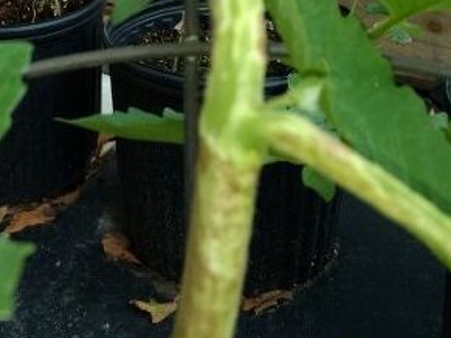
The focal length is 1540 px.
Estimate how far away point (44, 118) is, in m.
1.844
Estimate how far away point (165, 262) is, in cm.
171.4
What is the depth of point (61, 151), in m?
1.872
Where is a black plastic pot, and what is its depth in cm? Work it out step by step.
Location: (163, 179)
Edges: (107, 30), (299, 284)
Apparent size = √((299 − 107)² + (284 − 30)²) = 318 px
True size ≈ 35.0 cm
Distance = focal length × true size / apparent size = 1540 × 35.0 / 318 = 169.5 cm
